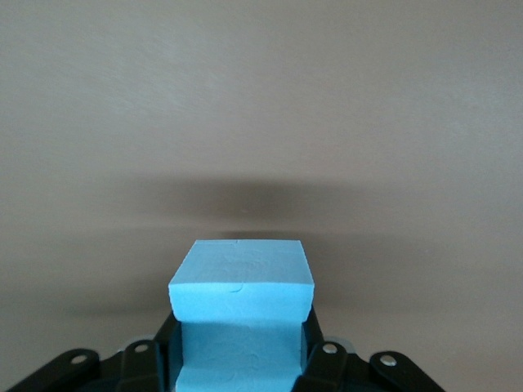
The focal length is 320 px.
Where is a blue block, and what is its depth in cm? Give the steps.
Pixel: (240, 293)
Edges: (175, 316), (307, 316)
Span in the image = 307 − 175 = 132 px
Real span ≈ 5.9 cm
Distance from the camera = focal length × real span / span in the image = 320 × 5.9 / 132 = 14.3 cm
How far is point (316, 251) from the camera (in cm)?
24.9
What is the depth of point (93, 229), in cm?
22.6
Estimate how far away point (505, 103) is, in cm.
24.4
